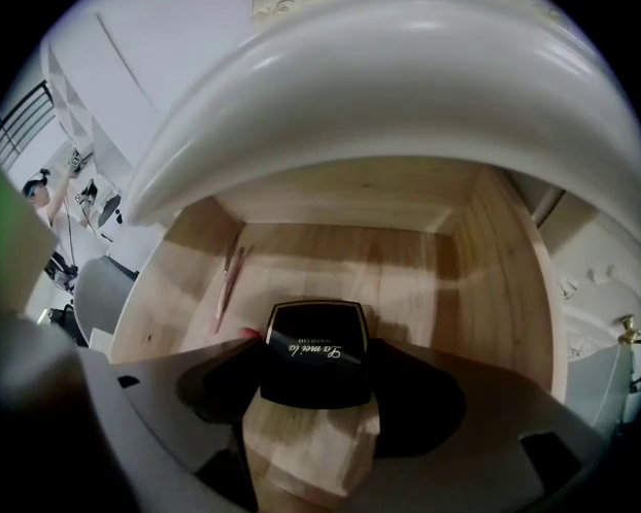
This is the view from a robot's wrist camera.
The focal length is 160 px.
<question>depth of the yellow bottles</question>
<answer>I can't see the yellow bottles here.</answer>
